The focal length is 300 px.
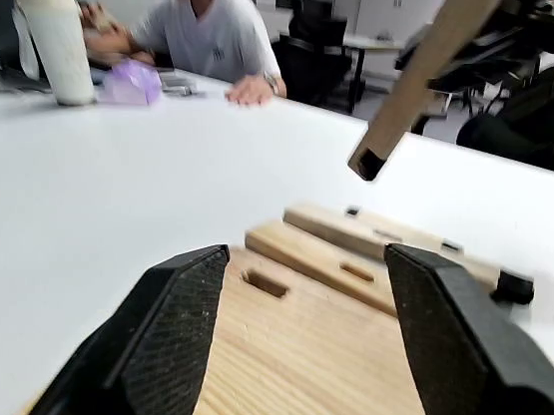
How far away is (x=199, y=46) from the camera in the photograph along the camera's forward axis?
97.8 centimetres

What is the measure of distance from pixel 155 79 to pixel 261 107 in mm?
227

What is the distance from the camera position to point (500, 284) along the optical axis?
247 mm

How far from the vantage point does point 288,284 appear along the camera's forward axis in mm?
224

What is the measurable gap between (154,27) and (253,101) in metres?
0.550

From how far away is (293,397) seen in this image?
0.151m

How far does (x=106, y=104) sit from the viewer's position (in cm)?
63.5

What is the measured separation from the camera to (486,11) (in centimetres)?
17.1

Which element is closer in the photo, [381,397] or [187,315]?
[187,315]

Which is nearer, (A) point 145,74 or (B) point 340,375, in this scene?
(B) point 340,375

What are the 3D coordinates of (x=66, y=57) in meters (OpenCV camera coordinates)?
(-0.355, -0.252, 0.556)

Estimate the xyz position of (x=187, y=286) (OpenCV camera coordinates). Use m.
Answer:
(-0.021, 0.019, 0.072)

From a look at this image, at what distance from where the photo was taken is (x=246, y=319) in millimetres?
192

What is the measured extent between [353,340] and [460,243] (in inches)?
8.35

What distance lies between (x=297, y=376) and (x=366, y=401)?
0.038m

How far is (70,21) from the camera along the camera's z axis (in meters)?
0.537

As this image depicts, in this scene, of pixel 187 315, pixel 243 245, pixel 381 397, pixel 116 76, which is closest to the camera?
pixel 187 315

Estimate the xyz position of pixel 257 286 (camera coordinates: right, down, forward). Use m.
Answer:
(-0.015, 0.062, 0.232)

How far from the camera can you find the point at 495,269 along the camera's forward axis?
0.260 m

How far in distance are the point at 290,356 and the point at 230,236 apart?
0.519 ft

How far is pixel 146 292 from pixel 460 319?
64 millimetres

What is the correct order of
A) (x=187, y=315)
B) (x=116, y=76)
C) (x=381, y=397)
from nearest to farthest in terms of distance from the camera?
(x=187, y=315)
(x=381, y=397)
(x=116, y=76)
